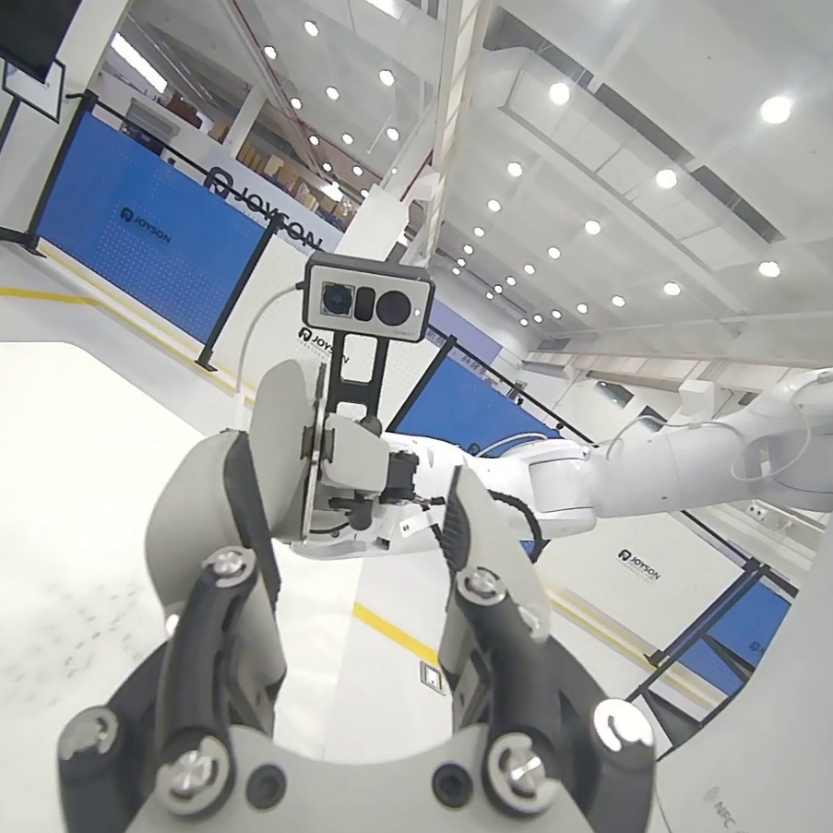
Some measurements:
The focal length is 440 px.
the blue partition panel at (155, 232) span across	86.9 centimeters.
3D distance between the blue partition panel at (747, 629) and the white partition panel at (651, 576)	74.5 centimeters.
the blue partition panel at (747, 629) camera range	315.6 centimeters.
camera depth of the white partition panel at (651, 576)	346.3 centimeters.
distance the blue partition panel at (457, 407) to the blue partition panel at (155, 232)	235.0 centimeters.
